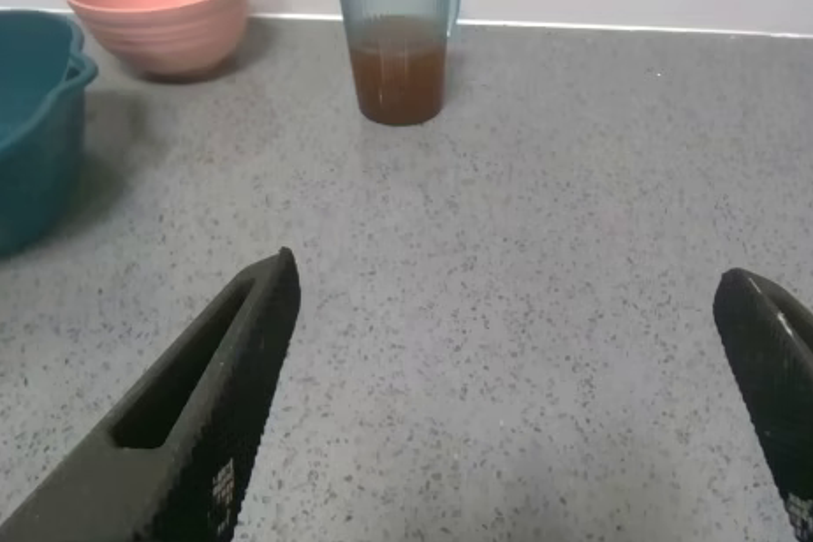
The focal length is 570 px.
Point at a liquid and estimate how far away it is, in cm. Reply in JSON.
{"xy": [396, 46], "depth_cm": 41.4}
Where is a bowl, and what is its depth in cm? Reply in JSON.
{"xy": [169, 27], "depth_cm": 44.9}
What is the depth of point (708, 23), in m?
0.606
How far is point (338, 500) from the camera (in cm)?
25.6
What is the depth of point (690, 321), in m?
0.333
